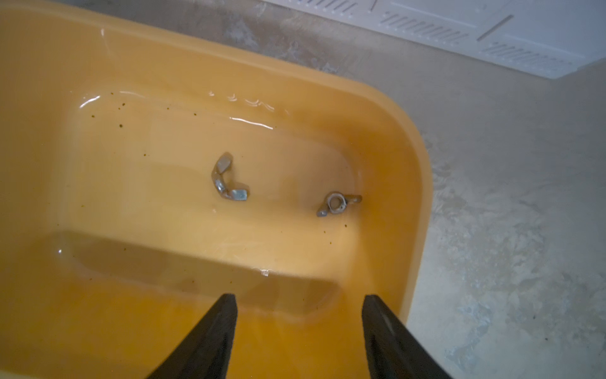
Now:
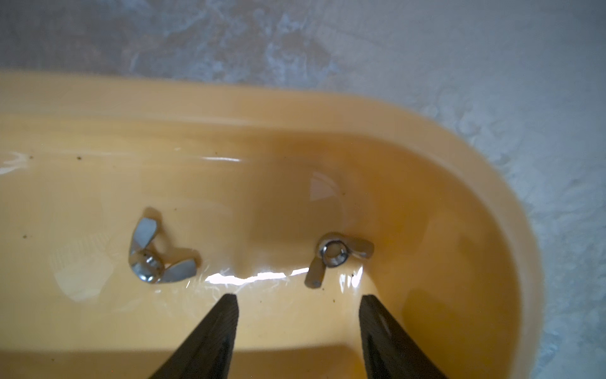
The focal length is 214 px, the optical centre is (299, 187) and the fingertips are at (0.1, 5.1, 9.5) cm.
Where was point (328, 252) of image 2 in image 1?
[332, 204]
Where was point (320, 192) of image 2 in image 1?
[333, 163]
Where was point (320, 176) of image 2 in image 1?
[335, 151]
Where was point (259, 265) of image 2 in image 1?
[285, 204]
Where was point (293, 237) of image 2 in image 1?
[311, 189]
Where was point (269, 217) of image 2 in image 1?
[298, 173]
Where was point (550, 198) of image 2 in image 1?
[477, 198]
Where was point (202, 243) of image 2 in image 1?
[253, 182]
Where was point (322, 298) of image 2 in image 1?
[323, 238]
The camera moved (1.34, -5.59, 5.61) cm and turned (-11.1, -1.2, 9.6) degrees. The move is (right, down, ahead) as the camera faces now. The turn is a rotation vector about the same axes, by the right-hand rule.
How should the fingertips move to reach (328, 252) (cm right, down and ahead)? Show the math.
Same point in image 1: (332, 204)
Lens distortion: small
With the camera's turn undone = (332, 204) rotated by (11.1, 1.2, -9.6) degrees = (336, 156)
Disparity in y = 156 - 252 = -96 px
Pixels from centre = 156 - 187 = -31 px
Depth = (focal length × move down - pixels from centre × move ahead) / disparity = (214 × (-5.59) - (-31) × 5.61) / (-96) = (-1196.26 - (-173.91)) / (-96) = -1022.35 / (-96) = 10.6 cm
Right of the camera ≈ 1.5 cm
Down from the camera ≈ 3.0 cm
Offset = (right, down, depth) - fingertips = (1.5, 3.0, 10.6) - (0.1, 5.1, 9.5) = (1.4, -2.1, 1.1) cm
Between the fingers? no
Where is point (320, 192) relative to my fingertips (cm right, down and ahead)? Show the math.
Same point in image 1: (333, 163)
Lens distortion: small
With the camera's turn undone = (333, 163) rotated by (11.1, 1.2, -9.6) degrees = (331, 113)
Disparity in y = 113 - 192 = -79 px
Pixels from centre = 113 - 187 = -74 px
Depth = (focal length × move down - pixels from centre × move ahead) / disparity = (214 × (-5.59) - (-74) × 5.61) / (-79) = (-1196.26 - (-415.14)) / (-79) = -781.12 / (-79) = 9.9 cm
Right of the camera = (x - centre x) × depth / focal length = (320 - 299) × 9.9 / 214 = 1.0 cm
Down from the camera = (y - centre y) × depth / focal length = (192 - 187) × 9.9 / 214 = 0.2 cm
Offset = (right, down, depth) - fingertips = (1.0, 0.2, 9.9) - (0.1, 5.1, 9.5) = (0.9, -4.9, 0.4) cm
Between the fingers? no
